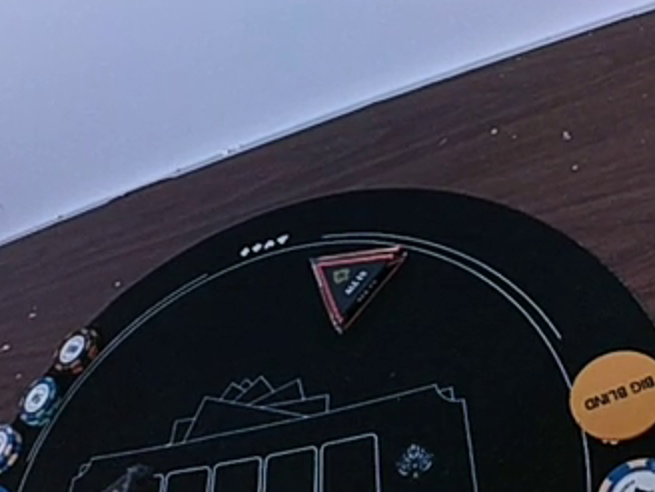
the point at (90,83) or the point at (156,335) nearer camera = The point at (156,335)
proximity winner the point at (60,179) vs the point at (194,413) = The point at (194,413)
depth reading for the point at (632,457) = 28 centimetres
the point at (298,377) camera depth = 41 centimetres
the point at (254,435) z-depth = 39 centimetres
